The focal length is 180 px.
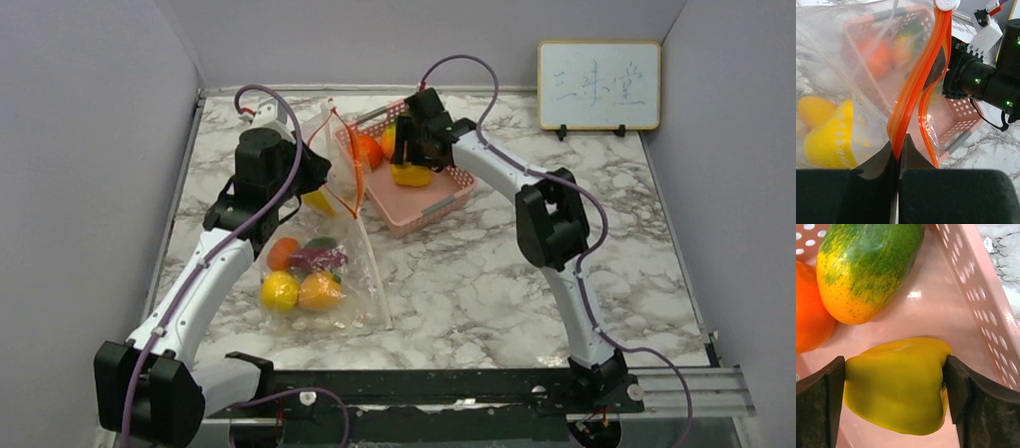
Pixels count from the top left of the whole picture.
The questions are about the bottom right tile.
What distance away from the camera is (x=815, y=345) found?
171 mm

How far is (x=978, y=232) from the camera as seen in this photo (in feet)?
0.281

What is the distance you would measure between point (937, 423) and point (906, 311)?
0.105 metres

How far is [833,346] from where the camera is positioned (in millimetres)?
204

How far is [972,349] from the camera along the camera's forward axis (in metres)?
0.173

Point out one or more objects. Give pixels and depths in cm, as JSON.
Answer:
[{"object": "green-yellow fruit", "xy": [865, 268], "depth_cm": 12.0}, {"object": "yellow toy pepper", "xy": [895, 387], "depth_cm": 11.1}]

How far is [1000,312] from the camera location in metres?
0.089

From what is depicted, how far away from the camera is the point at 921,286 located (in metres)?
0.173

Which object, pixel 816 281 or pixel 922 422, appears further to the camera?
pixel 816 281

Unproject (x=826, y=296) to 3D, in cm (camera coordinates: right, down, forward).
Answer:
(-6.0, -2.9, 13.5)

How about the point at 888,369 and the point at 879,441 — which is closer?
the point at 888,369

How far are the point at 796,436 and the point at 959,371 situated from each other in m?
0.082

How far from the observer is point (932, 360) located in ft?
0.382

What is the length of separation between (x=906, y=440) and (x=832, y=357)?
0.417ft

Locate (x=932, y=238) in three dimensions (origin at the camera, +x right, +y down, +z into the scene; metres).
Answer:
(0.022, -0.086, 0.162)

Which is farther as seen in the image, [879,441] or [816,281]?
[879,441]

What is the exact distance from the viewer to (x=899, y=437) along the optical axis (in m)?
0.207

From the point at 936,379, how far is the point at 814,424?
6.8 cm
